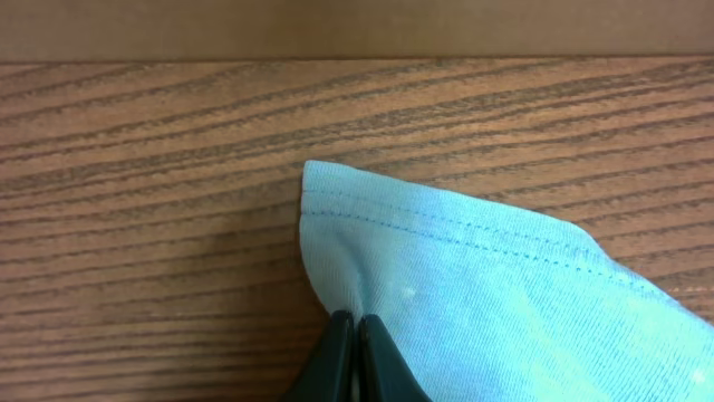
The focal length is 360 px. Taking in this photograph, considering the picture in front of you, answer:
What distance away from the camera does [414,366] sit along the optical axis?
0.328 feet

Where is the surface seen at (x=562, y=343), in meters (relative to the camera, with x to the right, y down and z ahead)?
(0.058, 0.040, 0.102)

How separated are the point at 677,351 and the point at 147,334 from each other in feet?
0.48

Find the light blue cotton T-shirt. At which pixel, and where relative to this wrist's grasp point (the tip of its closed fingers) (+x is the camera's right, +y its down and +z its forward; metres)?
(490, 292), offset (0.039, -0.008, 0.010)

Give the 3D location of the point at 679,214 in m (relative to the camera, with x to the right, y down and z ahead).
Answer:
(0.102, 0.004, 0.114)

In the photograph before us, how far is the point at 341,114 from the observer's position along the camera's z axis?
120mm

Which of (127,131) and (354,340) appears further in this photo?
(127,131)

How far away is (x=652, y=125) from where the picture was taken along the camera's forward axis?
12.3cm

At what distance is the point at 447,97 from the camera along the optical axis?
12.3cm

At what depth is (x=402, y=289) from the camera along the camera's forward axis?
0.10 m

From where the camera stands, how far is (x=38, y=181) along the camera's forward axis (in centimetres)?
11.1

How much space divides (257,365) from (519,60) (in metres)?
0.13

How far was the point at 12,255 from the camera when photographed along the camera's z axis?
10.4 centimetres

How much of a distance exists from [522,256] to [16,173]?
0.514 ft

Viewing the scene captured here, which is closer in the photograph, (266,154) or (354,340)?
(354,340)

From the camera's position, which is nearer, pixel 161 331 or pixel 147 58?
pixel 161 331

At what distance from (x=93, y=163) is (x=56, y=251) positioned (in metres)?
0.03

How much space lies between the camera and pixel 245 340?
0.10m
